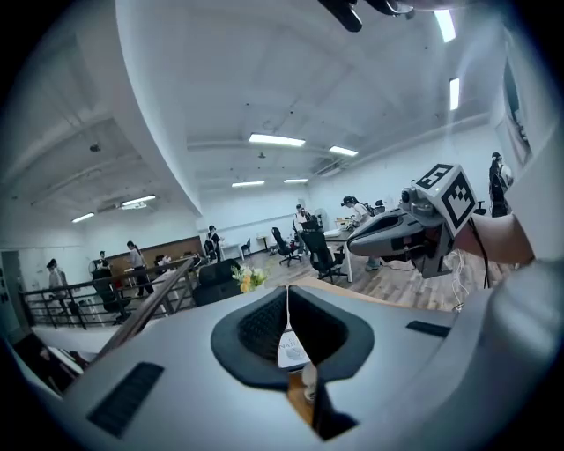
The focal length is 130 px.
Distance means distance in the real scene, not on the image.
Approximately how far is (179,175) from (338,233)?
2.771m

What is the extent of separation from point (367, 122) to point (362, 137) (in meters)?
0.901

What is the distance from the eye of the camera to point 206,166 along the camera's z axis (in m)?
3.487

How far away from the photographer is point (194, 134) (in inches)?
87.59

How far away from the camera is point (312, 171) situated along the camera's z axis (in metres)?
5.704

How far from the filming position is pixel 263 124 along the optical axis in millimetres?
2544

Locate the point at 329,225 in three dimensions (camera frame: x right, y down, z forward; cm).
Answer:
(217.6, 5.2, 603.9)

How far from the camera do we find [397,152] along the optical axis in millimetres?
3255

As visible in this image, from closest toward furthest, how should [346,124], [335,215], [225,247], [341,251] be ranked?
[341,251] → [346,124] → [225,247] → [335,215]

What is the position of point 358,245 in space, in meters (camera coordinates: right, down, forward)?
(0.103, 0.029, 0.166)

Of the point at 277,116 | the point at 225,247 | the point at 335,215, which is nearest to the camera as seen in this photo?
the point at 277,116

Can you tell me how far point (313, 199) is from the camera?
650.4 centimetres

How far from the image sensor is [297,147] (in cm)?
370.1

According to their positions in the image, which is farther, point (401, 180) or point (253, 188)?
point (253, 188)

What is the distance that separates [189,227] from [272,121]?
4.499 metres

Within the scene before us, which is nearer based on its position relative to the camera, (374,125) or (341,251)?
(341,251)

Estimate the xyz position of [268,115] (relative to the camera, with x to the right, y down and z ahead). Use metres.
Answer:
(-0.306, -2.314, 2.374)

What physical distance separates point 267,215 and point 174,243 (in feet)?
12.643

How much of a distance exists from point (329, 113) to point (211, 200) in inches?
190.02

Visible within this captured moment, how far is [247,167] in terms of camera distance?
14.517 feet

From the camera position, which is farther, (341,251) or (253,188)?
(253,188)

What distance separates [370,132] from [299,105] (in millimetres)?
2887

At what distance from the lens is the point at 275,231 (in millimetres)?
3411
